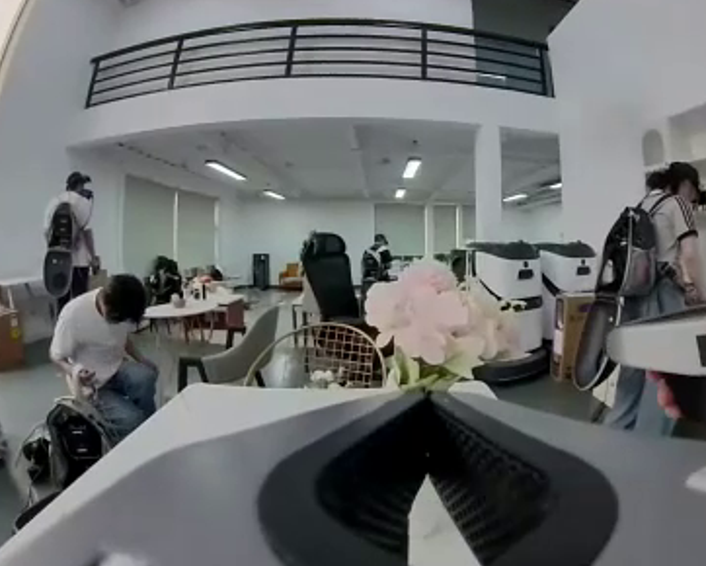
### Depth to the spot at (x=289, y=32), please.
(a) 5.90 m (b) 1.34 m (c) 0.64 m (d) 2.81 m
(d) 2.81 m

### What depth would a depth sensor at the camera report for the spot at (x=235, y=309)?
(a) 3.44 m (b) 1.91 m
(a) 3.44 m

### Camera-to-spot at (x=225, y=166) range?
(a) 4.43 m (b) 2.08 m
(a) 4.43 m

